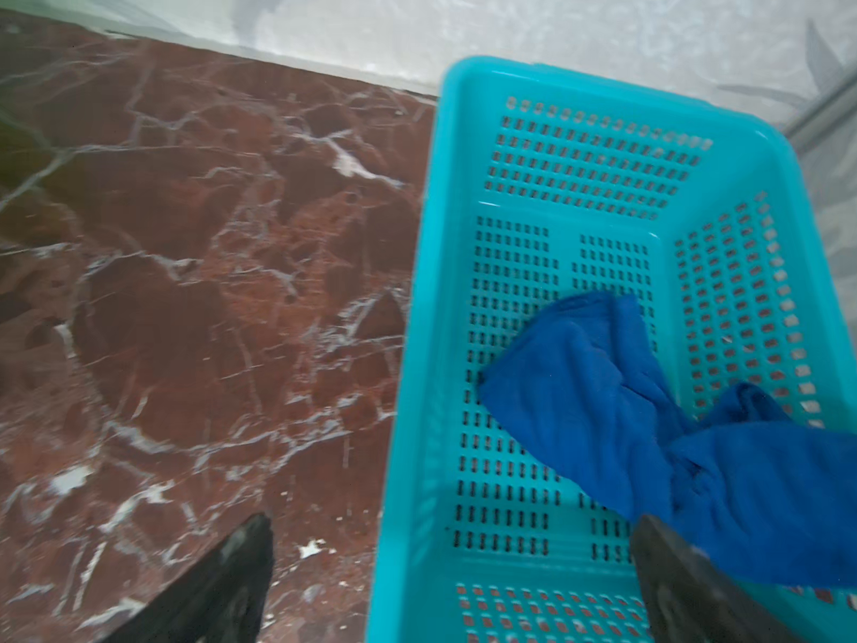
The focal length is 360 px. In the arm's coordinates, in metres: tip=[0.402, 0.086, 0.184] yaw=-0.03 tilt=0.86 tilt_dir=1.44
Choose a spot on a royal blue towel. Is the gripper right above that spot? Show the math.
Royal blue towel: at (643, 401)
Going straight down, the gripper lands at: (424, 508)
Error right in the image ~ 0.163 m
Error up in the image ~ 0.061 m
Image right, in the arm's axes = (cos(yaw), sin(yaw)) = (cos(-0.03), sin(-0.03)) = (1.000, -0.030)
Image up, in the arm's axes = (-sin(yaw), cos(yaw)) = (0.030, 1.000)
Move = error right * image right + error up * image up = 0.163 * (1.000, -0.030) + 0.061 * (0.030, 1.000) = (0.165, 0.056) m
New position = tip + move = (0.402, 0.086) + (0.165, 0.056) = (0.567, 0.142) m
Length of the move = sqrt(0.165**2 + 0.056**2) = 0.174 m
Lined up (within 0.02 m)? 0.174 >= 0.02, so no
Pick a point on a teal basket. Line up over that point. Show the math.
Teal basket: at (559, 78)
Going straight down, the gripper lands at: (424, 508)
Error right in the image ~ 0.090 m
Error up in the image ~ 0.260 m
Image right, in the arm's axes = (cos(yaw), sin(yaw)) = (cos(-0.03), sin(-0.03)) = (1.000, -0.030)
Image up, in the arm's axes = (-sin(yaw), cos(yaw)) = (0.030, 1.000)
Move = error right * image right + error up * image up = 0.090 * (1.000, -0.030) + 0.260 * (0.030, 1.000) = (0.098, 0.257) m
New position = tip + move = (0.402, 0.086) + (0.098, 0.257) = (0.500, 0.343) m
Length of the move = sqrt(0.098**2 + 0.257**2) = 0.275 m
Lined up already (within 0.02 m)? 0.275 >= 0.02, so no
